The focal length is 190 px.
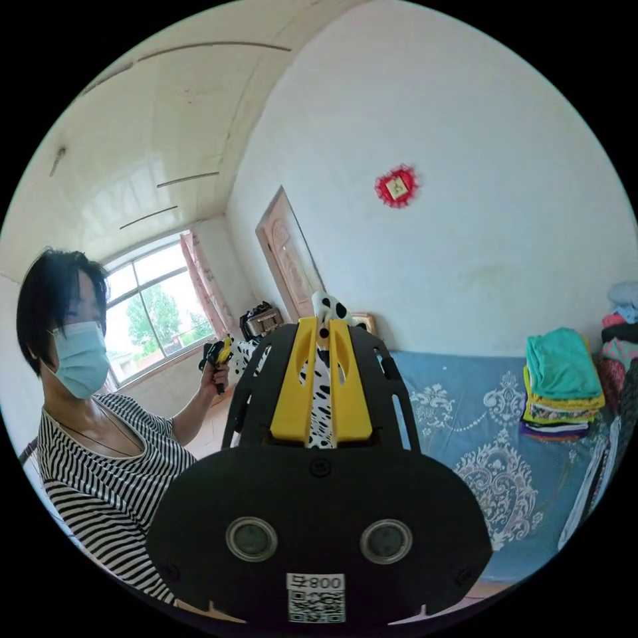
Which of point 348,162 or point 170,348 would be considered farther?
point 170,348

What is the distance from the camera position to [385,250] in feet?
4.62

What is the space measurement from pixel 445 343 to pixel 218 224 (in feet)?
17.00

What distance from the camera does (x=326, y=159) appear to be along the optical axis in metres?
1.36

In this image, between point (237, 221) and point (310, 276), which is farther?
point (237, 221)

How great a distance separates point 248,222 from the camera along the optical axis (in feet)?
10.13

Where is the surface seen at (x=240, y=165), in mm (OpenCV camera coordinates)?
(-1488, -2874, 2460)

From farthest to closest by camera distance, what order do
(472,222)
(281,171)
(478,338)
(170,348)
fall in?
(170,348), (281,171), (478,338), (472,222)

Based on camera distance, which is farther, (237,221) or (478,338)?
(237,221)

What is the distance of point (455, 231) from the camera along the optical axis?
3.035 feet

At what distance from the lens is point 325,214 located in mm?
1716

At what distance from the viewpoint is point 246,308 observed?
419.2cm

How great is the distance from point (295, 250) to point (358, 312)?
4.271 feet

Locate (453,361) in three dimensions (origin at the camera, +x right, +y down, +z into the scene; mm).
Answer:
(996, 280, 1186)

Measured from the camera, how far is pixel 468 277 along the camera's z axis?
97.9 centimetres

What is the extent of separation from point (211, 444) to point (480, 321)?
380.7cm

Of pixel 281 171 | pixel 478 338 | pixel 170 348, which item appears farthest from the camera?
pixel 170 348

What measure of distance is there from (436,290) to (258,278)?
11.257 ft

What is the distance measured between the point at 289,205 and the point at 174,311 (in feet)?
11.79

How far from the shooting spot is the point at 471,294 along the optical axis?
3.282 ft

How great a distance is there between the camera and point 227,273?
4.03 m

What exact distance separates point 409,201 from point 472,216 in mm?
455

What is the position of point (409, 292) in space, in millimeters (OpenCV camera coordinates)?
(704, -258, 1395)
